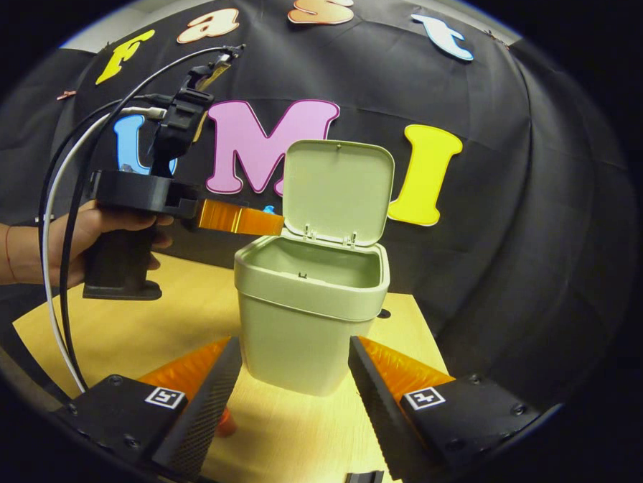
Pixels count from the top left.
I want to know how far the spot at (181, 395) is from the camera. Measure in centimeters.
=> 5.7 centimeters
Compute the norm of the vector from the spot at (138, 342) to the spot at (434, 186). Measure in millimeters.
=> 834 millimeters
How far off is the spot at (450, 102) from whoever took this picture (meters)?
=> 0.423 meters
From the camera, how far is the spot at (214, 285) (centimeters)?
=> 64.7 centimeters
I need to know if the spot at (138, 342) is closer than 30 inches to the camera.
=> Yes
